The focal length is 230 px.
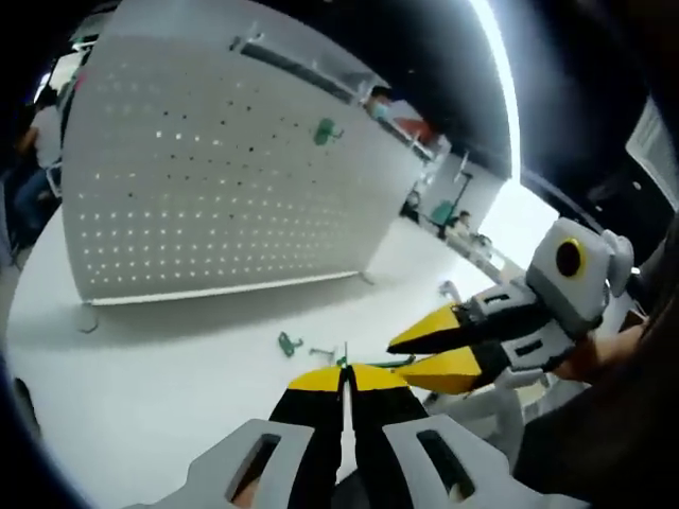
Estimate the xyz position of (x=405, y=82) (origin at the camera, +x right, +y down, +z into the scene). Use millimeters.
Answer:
(1018, -2848, 2691)

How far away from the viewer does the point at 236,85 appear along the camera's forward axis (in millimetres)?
186

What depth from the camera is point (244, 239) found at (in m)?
0.342

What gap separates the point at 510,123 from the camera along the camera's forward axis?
1.965 m

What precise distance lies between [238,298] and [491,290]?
0.390 m

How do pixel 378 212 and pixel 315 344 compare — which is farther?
pixel 378 212

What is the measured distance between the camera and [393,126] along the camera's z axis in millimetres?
3109

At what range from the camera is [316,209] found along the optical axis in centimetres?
41.0

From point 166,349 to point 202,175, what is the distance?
0.242 metres

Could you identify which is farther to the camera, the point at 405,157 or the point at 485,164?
the point at 485,164

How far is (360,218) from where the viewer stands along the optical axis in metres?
0.516

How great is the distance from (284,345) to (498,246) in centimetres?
521.5

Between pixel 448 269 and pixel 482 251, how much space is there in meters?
2.583

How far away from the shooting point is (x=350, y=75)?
232.5cm

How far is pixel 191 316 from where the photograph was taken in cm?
29.4

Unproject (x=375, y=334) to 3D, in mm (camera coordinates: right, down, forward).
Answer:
(70, 163, 466)

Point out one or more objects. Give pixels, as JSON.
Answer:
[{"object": "white table", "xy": [138, 371]}]

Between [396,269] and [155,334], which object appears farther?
[396,269]
